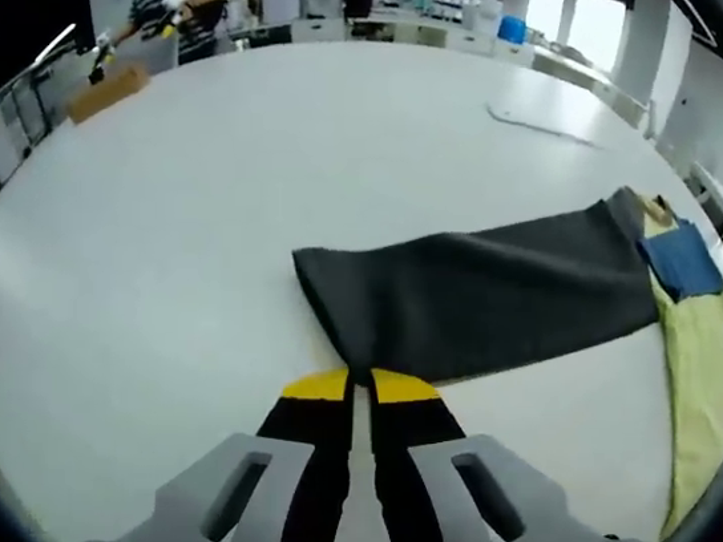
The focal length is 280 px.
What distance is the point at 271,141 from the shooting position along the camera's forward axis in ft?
0.925

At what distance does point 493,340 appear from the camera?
15.1cm

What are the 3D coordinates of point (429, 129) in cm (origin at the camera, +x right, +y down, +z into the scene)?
(8.3, -16.9, 30.2)

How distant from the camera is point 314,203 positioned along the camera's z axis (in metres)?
0.219

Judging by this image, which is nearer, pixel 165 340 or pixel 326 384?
pixel 326 384

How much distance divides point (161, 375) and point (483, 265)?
21.9cm

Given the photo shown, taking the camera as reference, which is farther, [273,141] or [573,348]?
[273,141]

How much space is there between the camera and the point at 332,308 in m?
0.157

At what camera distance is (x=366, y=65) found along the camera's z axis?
1.605 feet

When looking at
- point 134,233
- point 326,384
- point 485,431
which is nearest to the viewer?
point 326,384

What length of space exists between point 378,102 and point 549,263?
312 millimetres

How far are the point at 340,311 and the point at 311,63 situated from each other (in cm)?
62.1

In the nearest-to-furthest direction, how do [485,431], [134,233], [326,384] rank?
[326,384], [485,431], [134,233]

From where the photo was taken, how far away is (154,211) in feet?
0.712

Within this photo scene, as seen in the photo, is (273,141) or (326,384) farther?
(273,141)

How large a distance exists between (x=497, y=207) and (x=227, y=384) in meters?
0.243

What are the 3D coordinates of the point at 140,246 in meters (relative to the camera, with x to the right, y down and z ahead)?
(-0.195, -0.018, 0.191)

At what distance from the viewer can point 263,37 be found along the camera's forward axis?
1641 mm

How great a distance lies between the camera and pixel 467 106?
361mm

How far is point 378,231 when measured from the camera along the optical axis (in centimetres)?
20.2

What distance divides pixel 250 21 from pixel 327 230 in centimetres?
236.9

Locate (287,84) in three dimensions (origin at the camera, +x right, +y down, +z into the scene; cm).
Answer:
(-13.3, -33.2, 41.2)
